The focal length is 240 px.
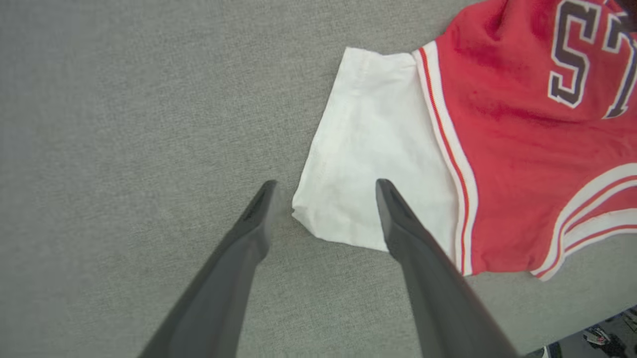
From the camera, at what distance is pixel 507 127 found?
168 mm

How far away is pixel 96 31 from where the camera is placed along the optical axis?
0.167m

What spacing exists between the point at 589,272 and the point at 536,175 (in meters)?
0.113

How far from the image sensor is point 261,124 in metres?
0.168

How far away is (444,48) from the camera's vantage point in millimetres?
163

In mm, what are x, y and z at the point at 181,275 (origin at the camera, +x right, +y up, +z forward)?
(-97, -74, 168)

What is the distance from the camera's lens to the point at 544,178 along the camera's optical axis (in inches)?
6.67

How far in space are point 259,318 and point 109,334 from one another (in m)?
0.111

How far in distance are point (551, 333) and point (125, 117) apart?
0.387m

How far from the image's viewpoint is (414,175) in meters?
0.172

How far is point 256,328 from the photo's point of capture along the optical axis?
17.4cm

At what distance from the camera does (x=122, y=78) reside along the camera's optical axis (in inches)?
6.56

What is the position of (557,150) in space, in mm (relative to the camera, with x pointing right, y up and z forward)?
(172, 14, 169)

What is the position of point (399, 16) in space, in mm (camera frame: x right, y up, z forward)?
(58, 111, 172)

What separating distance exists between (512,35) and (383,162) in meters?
0.120

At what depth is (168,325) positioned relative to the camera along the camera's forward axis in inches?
2.08

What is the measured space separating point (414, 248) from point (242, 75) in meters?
0.154

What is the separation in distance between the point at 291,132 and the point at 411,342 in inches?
7.34
